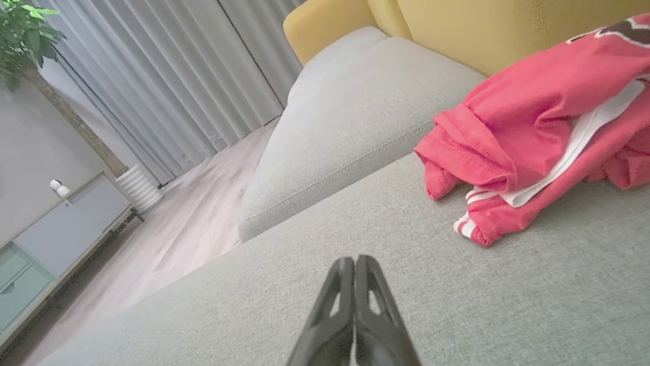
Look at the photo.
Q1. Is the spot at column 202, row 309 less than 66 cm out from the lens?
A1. Yep.

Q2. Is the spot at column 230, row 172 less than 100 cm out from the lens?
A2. Nope.

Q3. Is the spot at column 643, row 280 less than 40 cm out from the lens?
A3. Yep.

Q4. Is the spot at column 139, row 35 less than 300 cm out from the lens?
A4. Nope.

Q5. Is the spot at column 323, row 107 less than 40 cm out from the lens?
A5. Nope.

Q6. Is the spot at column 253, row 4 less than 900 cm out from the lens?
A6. Yep.

